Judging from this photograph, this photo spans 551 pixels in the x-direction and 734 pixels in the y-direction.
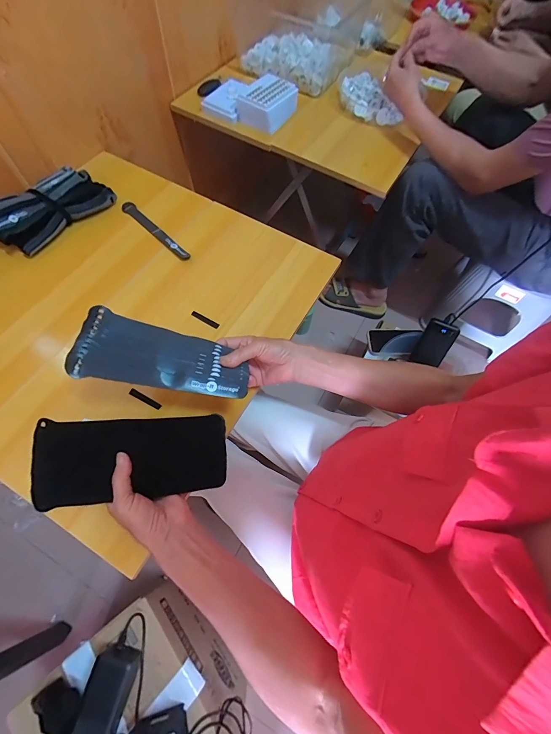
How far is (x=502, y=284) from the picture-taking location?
2.904 ft

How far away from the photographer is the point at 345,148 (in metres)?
0.856

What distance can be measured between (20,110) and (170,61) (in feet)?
1.391

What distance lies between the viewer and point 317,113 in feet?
2.795

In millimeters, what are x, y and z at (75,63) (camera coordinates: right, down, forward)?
(-388, -588, 618)

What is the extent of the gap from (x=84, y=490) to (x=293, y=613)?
0.251 meters

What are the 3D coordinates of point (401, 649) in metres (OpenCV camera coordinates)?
(0.077, 0.172, 0.194)

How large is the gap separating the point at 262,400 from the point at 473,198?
26.60 inches

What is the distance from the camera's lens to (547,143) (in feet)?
1.872

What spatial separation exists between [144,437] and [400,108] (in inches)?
35.40

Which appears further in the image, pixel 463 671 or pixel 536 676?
pixel 463 671

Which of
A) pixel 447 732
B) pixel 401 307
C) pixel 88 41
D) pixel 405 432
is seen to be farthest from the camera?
pixel 401 307

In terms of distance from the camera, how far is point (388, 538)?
26.7cm

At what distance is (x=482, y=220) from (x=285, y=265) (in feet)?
1.661

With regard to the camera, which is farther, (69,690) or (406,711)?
(69,690)

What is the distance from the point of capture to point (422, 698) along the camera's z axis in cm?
17.2

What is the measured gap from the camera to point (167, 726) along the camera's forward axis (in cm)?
45.4

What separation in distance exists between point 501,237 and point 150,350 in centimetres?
84.1

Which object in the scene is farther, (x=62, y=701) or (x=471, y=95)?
(x=471, y=95)

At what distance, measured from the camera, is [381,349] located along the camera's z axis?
0.886 m

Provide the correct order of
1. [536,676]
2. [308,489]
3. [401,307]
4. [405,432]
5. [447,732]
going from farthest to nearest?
1. [401,307]
2. [308,489]
3. [405,432]
4. [447,732]
5. [536,676]

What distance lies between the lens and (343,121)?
32.45 inches

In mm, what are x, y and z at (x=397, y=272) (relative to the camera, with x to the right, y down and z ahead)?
(495, -381, 1291)
